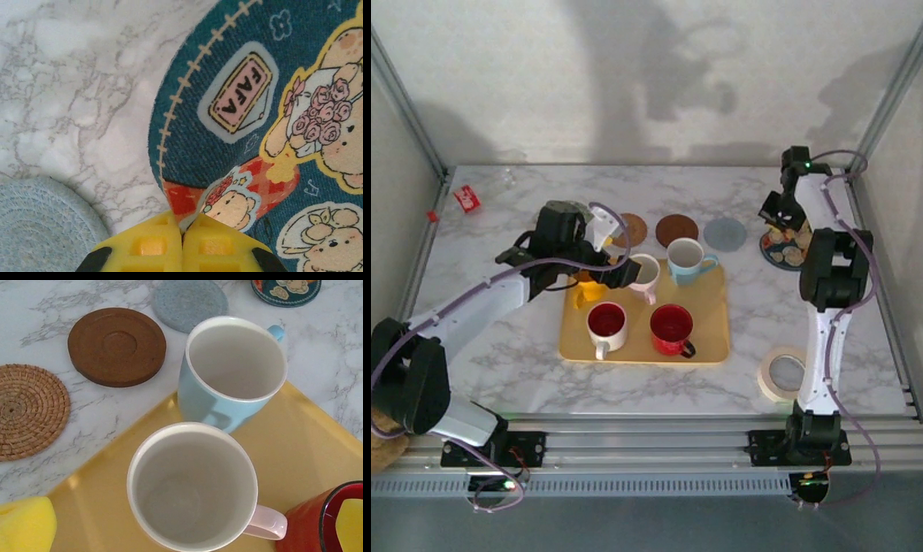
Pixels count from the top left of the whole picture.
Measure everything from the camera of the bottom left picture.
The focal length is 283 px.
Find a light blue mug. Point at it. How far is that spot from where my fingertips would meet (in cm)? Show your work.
Where the fingertips would meet: at (195, 513), depth ≈ 9.5 cm
Light blue mug: at (233, 370), depth ≈ 27.8 cm
Ahead = object depth − fingertip depth = 27.8 − 9.5 = 18.3 cm
Right of the fingertips ≈ 3.9 cm
Down from the fingertips ≈ -8.5 cm
Distance = √(ahead² + right² + down²) = √(18.3² + 3.9² + (-8.5)²) = 20.6 cm
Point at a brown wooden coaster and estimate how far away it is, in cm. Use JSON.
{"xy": [116, 346], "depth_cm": 32.2}
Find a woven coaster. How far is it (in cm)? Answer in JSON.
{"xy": [11, 411], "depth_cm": 27.2}
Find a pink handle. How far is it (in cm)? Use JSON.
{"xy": [269, 522], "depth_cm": 18.4}
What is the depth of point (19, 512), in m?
0.079
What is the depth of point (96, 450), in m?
0.275
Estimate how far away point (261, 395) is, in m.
0.237
